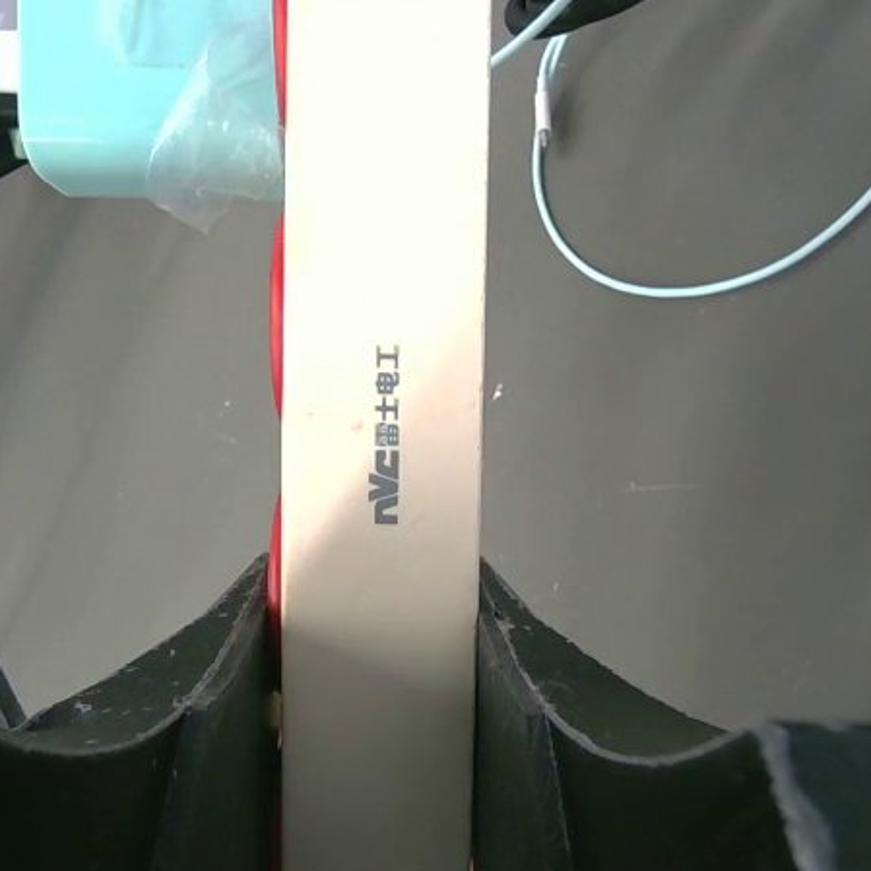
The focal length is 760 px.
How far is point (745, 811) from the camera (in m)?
0.036
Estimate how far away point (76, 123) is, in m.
0.122
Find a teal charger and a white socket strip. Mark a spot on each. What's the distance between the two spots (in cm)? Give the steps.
Teal charger: pixel (146, 92), depth ≈ 12.1 cm
White socket strip: pixel (387, 88), depth ≈ 10.1 cm
Gap across the image ≈ 4.0 cm
Depth gap = 12.1 − 10.1 = 2.0 cm
Distance = √(gap across the image² + depth gap²) = √(4.0² + 2.0²) = 4.5 cm
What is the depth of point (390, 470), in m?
0.104
